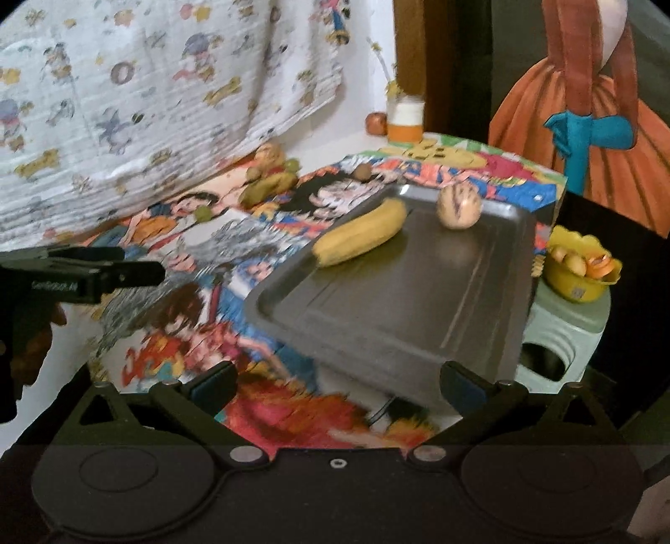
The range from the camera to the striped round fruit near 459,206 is 29.8 cm.
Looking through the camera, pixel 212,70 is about 36.7 cm away.
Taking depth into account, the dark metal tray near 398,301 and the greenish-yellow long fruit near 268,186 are 26.5 cm apart.
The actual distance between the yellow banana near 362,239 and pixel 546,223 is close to 23.8 cm.
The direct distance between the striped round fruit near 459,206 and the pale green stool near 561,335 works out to 53.0 cm.
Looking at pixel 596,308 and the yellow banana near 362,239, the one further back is pixel 596,308.
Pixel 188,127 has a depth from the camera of 39.2 cm.
